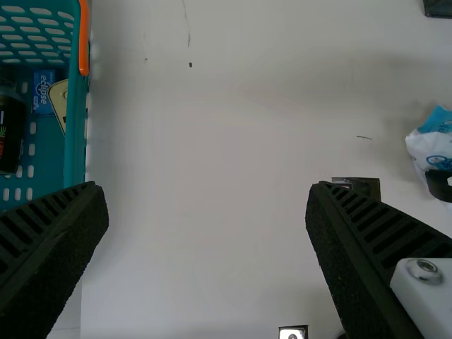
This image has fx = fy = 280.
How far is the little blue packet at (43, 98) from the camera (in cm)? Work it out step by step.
Real size: about 7.4 cm
Opposite edges: (43, 70), (43, 114)
Size in pixels = 114 - 70 = 44 px
Distance from the camera = focal length * real size / size in pixels = 280 * 7.4 / 44 = 47.1 cm
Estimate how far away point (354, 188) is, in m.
0.371
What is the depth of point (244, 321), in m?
0.332
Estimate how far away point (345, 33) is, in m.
0.397
